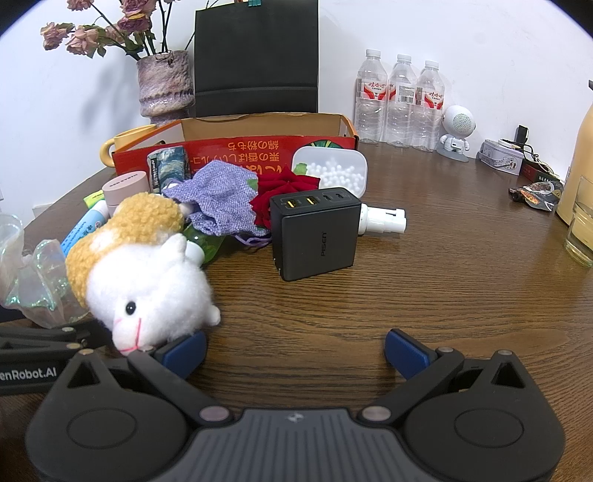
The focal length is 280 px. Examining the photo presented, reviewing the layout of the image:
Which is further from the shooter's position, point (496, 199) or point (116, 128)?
point (116, 128)

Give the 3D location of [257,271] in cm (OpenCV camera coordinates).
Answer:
(-2.9, 0.4, 20.4)

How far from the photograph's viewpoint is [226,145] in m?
0.289

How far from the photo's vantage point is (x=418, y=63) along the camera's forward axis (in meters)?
0.453

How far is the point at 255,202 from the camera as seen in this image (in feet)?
0.707

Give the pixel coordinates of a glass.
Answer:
[582, 230]

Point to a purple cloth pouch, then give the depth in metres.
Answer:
(219, 200), 0.210 metres

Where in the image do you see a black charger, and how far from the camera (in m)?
[315, 234], 0.178 m

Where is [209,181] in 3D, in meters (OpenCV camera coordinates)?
(-0.076, -0.073, 0.222)

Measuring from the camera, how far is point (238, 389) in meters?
0.129

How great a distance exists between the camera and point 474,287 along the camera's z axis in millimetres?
189

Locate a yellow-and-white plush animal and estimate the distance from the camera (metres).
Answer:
(145, 271), 0.118 metres

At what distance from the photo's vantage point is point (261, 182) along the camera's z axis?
20.9cm

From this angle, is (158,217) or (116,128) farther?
(116,128)

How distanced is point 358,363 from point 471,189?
37.7cm

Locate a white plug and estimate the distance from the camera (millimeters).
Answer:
(382, 221), 235 millimeters

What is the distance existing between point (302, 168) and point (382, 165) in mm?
259

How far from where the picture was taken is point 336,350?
0.150 m

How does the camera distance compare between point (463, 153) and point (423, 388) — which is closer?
point (423, 388)

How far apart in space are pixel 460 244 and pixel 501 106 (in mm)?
574

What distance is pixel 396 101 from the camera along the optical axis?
1.603ft

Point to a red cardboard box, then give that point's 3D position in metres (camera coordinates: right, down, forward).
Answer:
[237,148], at (-0.068, -0.135, 0.291)

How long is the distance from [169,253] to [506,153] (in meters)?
0.719
